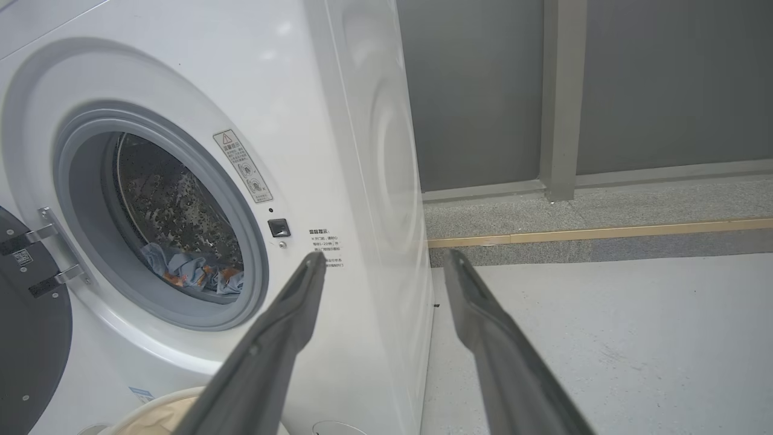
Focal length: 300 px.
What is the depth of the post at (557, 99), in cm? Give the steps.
Physical size: about 12.2 cm
Edges: (542, 99), (581, 100)
Apparent size = sqrt((581 - 542)^2 + (100 - 99)^2) = 39 px
Depth = focal length * physical size / apparent size = 300 * 12.2 / 39 = 93.8 cm
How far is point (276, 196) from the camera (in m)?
0.328
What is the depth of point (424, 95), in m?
1.113
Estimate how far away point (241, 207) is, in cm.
34.1
